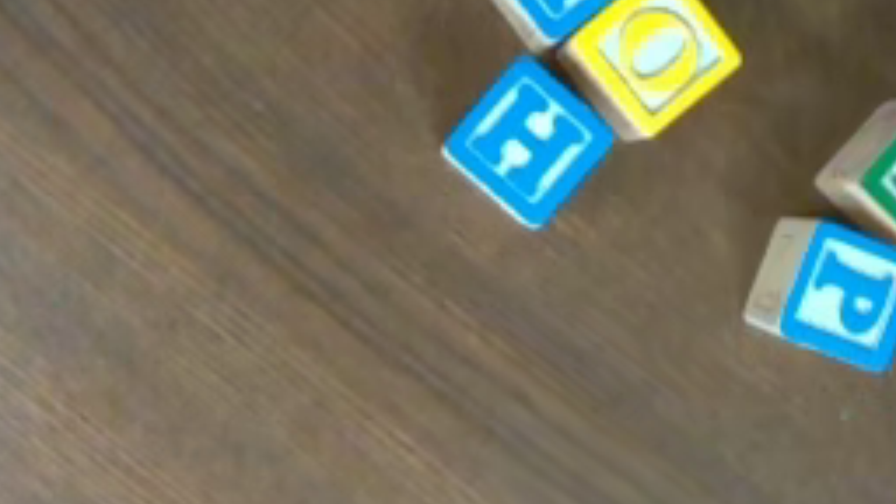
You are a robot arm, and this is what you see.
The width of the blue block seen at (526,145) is 3.0 cm.
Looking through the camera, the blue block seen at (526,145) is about 27.1 cm away.
